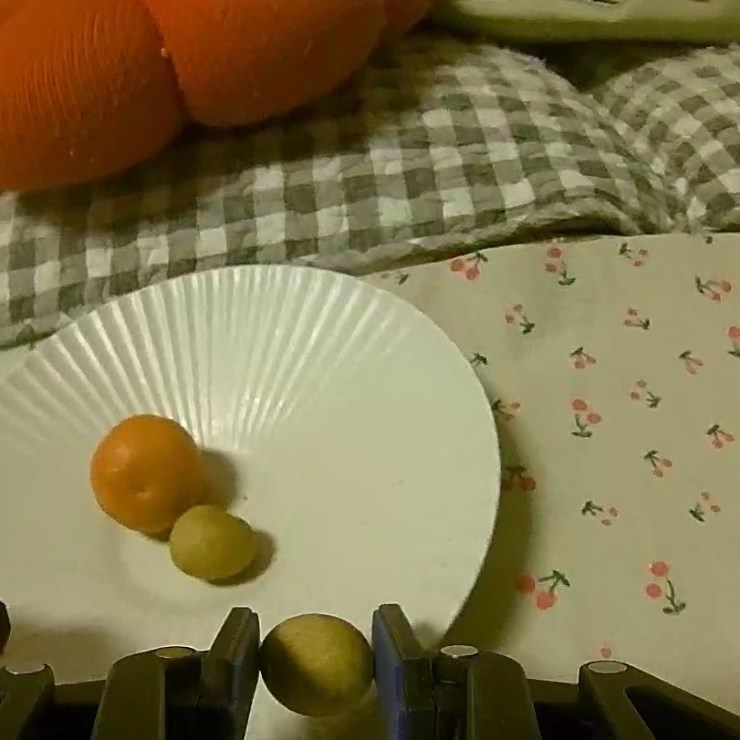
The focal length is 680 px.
Weighing the cherry-print cloth at (727,468) against the small yellow-green fruit at (317,665) for camera distance, the nearer is the small yellow-green fruit.
To grasp the small tan fruit at (213,544), the gripper must open about 3 cm.
Relative to the camera, the small tan fruit at (213,544) sits at a depth of 23 cm.
